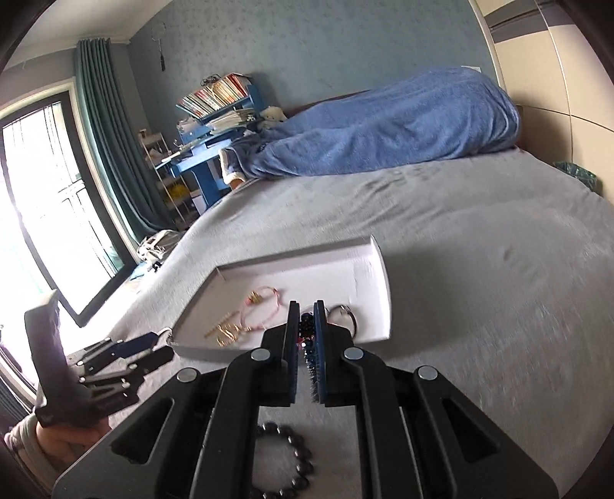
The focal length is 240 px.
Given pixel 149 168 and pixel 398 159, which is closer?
pixel 398 159

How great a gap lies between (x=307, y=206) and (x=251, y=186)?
0.447m

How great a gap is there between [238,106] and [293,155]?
0.913 metres

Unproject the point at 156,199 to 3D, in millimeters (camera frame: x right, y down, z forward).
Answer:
(-1367, -485, 1837)

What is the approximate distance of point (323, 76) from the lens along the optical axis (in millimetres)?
1369

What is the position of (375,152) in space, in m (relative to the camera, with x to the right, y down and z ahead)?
(0.277, -0.388, 0.838)

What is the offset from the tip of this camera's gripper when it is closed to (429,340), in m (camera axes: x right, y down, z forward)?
(0.129, 0.056, 0.080)

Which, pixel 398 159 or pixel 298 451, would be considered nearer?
pixel 298 451

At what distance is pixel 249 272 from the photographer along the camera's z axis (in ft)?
1.366

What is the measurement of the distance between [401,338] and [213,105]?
6.230 ft

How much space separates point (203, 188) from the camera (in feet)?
6.050

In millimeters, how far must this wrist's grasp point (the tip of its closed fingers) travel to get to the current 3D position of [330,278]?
221

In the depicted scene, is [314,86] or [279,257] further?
[314,86]

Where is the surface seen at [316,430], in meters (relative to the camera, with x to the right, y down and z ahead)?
(0.011, 0.160, 0.167)

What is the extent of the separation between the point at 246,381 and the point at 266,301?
0.294 meters

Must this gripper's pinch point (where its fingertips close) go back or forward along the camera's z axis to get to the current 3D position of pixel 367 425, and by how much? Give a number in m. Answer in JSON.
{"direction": "back", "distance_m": 0.086}

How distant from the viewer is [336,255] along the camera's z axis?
14.54 inches

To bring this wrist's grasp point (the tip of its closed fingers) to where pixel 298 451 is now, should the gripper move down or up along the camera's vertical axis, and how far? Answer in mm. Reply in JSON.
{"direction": "down", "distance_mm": 132}

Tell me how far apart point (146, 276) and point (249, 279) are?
1458mm

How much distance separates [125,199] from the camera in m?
1.514

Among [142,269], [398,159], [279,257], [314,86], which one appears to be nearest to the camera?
[279,257]

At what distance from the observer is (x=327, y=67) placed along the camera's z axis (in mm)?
1320

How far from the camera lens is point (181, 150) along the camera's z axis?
1368mm

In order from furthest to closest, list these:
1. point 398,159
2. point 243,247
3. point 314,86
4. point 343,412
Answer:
point 314,86 → point 398,159 → point 243,247 → point 343,412

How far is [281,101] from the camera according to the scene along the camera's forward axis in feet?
5.033

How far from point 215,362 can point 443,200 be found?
0.530 m

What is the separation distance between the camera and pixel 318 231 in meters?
0.505
